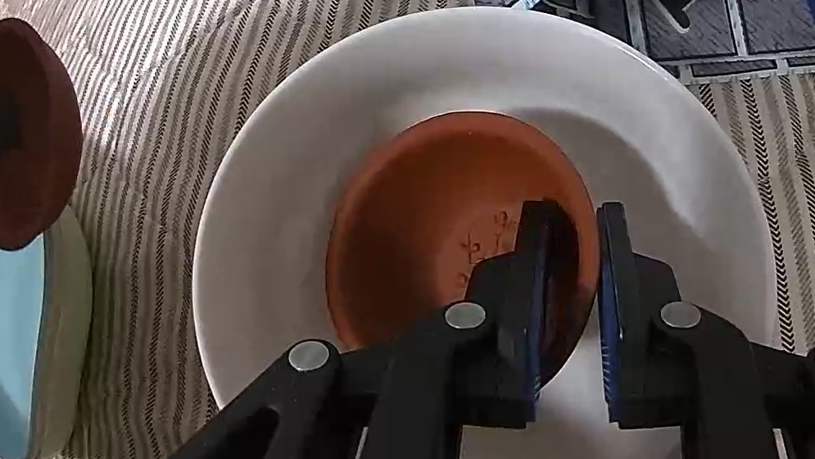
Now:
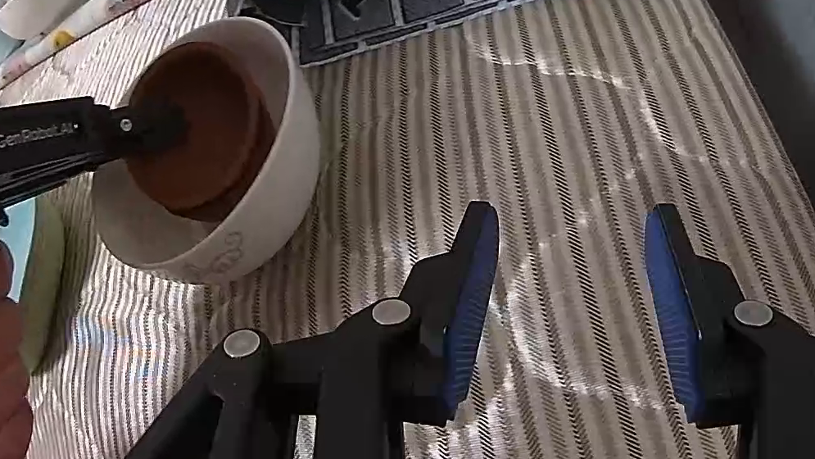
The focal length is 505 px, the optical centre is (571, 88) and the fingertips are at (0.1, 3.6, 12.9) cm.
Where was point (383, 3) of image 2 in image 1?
[719, 15]
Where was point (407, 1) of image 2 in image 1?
[750, 19]
